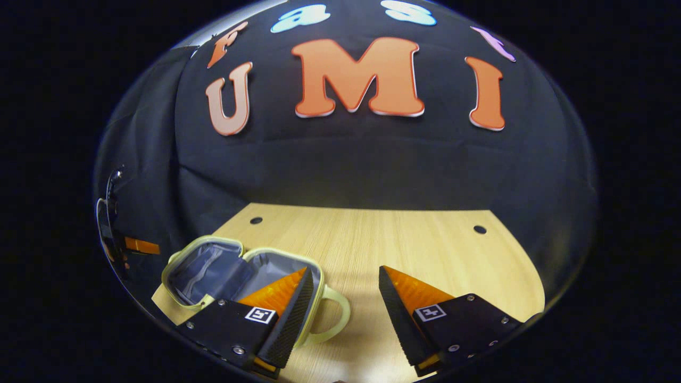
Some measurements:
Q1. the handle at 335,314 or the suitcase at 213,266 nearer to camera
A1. The handle

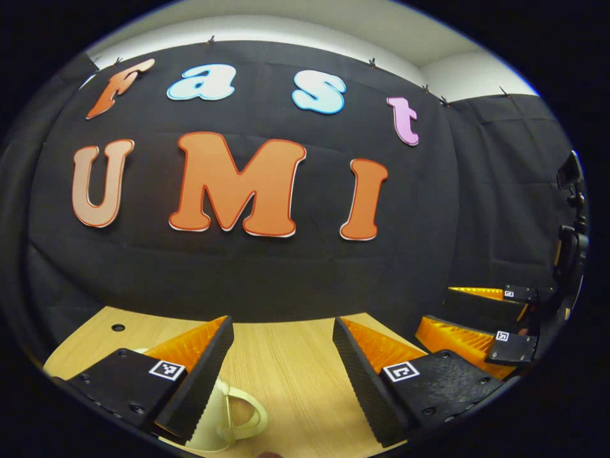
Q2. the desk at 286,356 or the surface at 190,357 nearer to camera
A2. The surface at 190,357

